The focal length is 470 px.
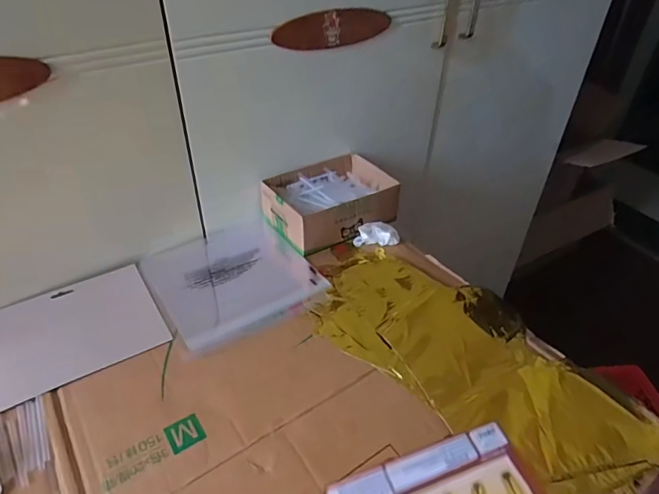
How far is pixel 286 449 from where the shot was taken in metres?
0.458

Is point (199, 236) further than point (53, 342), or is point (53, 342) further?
point (199, 236)

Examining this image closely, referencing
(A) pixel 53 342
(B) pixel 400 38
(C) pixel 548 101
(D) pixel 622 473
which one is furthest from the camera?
(C) pixel 548 101

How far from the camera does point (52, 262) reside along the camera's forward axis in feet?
2.109

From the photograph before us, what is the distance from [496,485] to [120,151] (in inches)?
24.81

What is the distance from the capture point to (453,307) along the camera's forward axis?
60.0 centimetres

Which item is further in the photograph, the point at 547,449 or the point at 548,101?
the point at 548,101

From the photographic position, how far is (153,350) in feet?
1.799

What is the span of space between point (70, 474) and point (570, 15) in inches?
51.83

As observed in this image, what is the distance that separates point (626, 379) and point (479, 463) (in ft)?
1.857

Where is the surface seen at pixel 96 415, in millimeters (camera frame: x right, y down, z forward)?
(-240, 173, 481)

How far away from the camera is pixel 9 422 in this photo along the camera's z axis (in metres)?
0.475

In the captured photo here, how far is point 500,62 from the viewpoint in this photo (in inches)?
52.86

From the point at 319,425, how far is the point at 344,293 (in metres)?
0.201

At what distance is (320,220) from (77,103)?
36.7 cm

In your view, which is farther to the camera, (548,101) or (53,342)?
(548,101)

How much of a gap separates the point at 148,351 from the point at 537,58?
1212mm

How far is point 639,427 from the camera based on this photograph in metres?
0.494

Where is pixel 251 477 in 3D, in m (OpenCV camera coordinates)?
(-0.072, 0.215, 0.436)

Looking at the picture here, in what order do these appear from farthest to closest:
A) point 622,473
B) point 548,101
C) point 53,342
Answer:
point 548,101 → point 53,342 → point 622,473

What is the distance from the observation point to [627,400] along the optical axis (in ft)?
1.724

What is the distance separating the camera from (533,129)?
4.445 ft

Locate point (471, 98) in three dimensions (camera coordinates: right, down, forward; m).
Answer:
(0.437, -0.459, 1.441)
